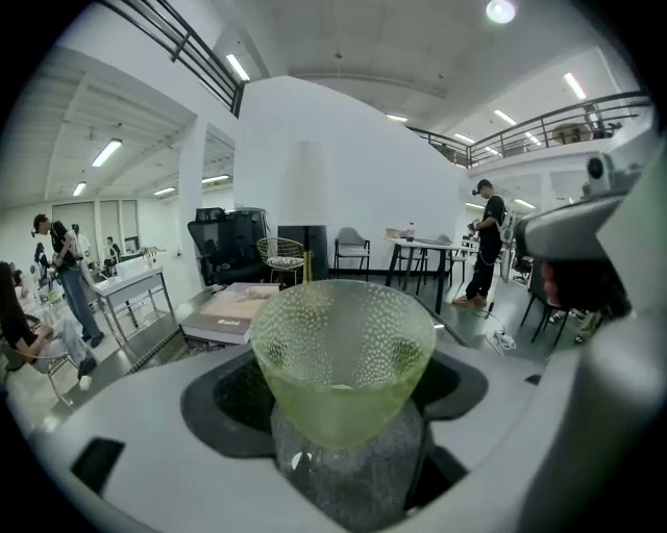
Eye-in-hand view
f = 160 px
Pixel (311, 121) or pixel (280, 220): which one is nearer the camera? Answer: Closer: pixel (280, 220)
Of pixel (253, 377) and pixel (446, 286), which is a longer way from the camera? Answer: My answer is pixel (446, 286).
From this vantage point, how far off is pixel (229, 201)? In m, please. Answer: I'd say 4.38 m.
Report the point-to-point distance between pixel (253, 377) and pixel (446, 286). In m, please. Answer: approx 2.85 m
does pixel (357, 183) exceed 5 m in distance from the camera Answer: no
